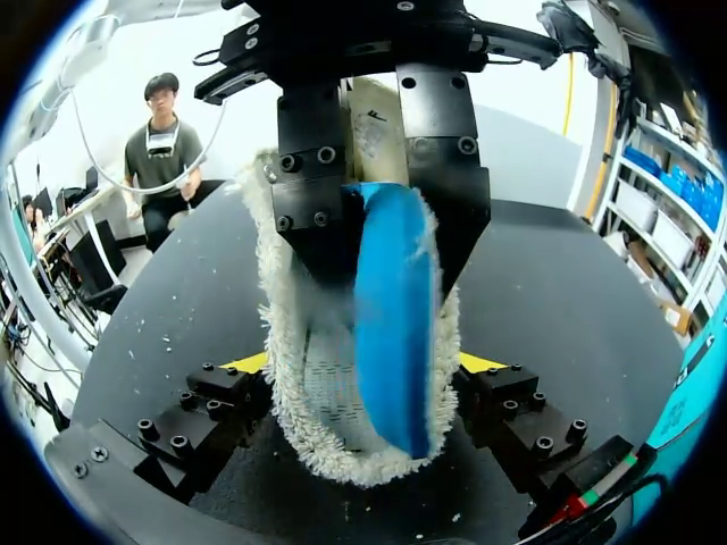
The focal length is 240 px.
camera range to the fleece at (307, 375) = 7.1 cm
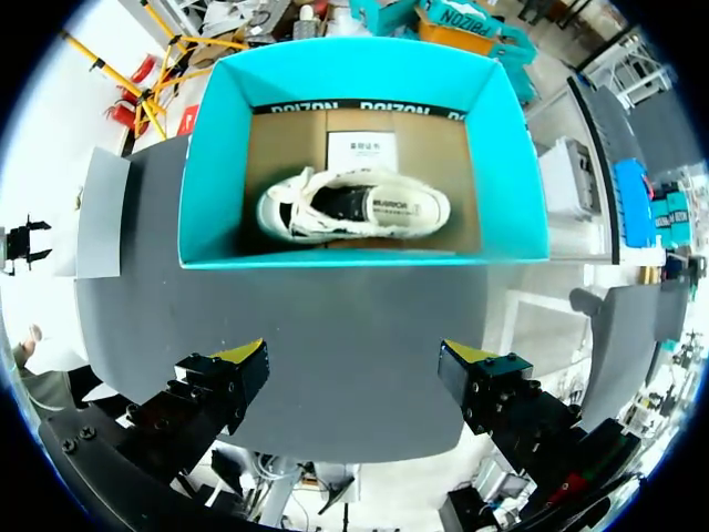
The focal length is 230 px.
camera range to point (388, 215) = 31.4 cm
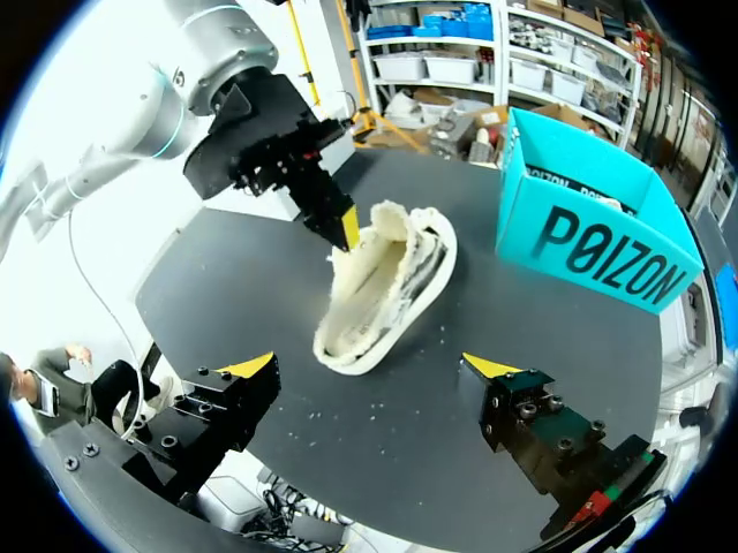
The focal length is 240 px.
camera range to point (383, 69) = 157.9 cm
